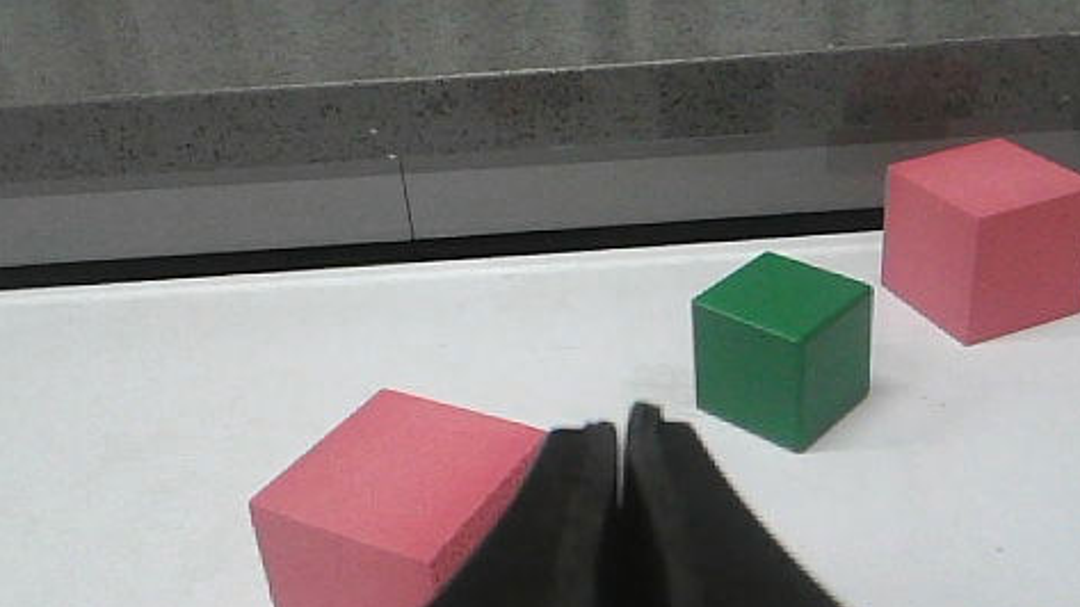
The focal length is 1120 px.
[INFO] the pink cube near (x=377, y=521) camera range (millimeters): 294
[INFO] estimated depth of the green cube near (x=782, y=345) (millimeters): 381
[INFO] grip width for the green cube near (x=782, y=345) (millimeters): 63
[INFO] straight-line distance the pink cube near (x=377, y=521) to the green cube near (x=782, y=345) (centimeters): 15.2
